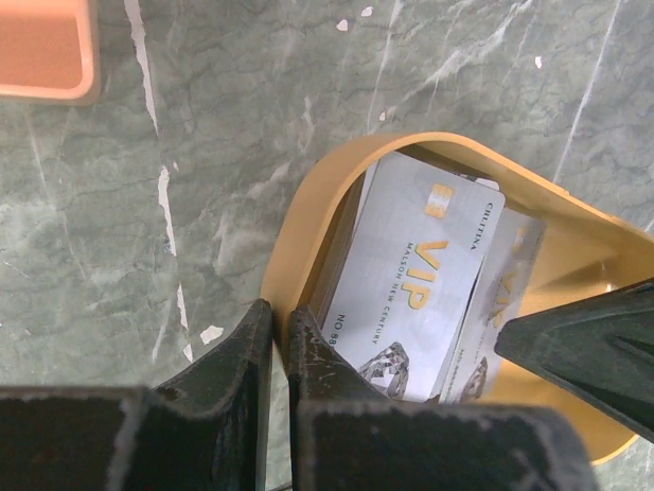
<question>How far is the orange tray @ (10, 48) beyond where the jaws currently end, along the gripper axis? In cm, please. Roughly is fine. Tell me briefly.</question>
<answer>4 centimetres.</answer>
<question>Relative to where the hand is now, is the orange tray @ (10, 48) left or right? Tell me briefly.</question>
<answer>The orange tray @ (10, 48)? left.</answer>
